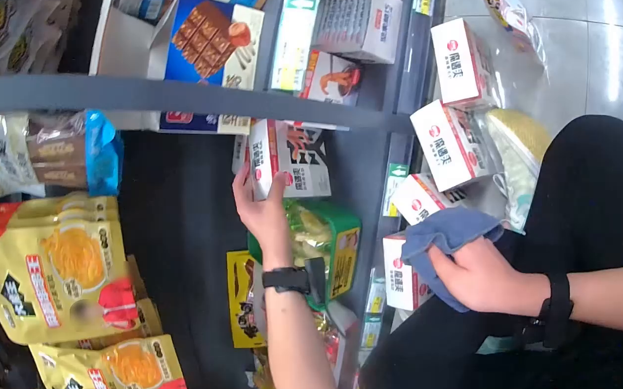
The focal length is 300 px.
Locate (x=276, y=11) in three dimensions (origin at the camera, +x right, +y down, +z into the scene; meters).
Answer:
(-0.053, -0.224, 0.327)

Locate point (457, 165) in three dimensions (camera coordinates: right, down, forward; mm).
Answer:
(215, -41, 412)

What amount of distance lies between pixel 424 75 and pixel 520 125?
20.8 cm

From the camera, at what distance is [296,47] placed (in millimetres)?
331

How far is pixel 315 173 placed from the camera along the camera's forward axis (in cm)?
56.6

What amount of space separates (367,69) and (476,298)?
0.46 metres

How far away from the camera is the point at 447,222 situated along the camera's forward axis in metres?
0.32

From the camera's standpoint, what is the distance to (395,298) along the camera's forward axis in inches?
20.64

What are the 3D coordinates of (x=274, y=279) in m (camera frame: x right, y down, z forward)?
(-0.057, 0.124, 0.434)

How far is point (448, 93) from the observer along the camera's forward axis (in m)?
0.41

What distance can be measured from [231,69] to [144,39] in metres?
0.19

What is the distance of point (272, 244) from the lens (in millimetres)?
447

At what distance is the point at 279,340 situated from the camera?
1.292 feet

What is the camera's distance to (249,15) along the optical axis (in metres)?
0.34

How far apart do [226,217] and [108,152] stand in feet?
1.68

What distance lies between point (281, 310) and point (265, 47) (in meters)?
0.35

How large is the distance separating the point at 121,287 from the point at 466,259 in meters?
0.43

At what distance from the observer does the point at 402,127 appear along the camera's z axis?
1.719 ft
